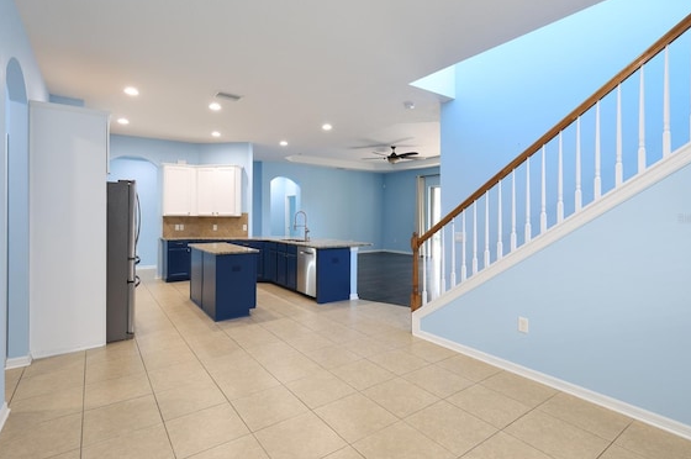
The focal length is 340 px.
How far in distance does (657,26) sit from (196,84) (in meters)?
4.77

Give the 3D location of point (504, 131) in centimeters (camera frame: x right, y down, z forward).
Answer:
(186, -117, 416)

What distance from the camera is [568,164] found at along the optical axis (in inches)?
146

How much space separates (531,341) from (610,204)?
1.25 m

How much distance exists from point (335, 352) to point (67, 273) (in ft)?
8.92

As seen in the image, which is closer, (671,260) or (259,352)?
(671,260)

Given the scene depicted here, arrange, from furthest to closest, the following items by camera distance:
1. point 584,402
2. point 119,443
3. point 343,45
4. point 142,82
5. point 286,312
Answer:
point 286,312
point 142,82
point 343,45
point 584,402
point 119,443

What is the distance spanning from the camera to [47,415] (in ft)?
7.38

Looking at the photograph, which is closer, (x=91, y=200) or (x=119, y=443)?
(x=119, y=443)

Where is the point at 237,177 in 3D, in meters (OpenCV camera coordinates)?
(-2.29, -1.11, 7.09)

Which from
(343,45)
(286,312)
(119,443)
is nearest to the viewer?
(119,443)

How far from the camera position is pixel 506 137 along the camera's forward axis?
13.6 feet

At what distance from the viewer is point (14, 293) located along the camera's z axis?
9.59ft

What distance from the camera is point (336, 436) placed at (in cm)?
214

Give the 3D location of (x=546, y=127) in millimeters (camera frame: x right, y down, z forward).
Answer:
(2187, -1125, 3877)

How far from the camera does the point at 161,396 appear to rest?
8.30 feet

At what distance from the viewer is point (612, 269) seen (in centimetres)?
254

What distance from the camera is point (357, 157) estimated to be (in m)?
9.97

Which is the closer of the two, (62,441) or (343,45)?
(62,441)

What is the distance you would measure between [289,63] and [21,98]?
8.00 feet

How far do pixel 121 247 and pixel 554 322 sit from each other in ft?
13.7

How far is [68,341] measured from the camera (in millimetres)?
3242

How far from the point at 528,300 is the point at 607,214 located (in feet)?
2.95
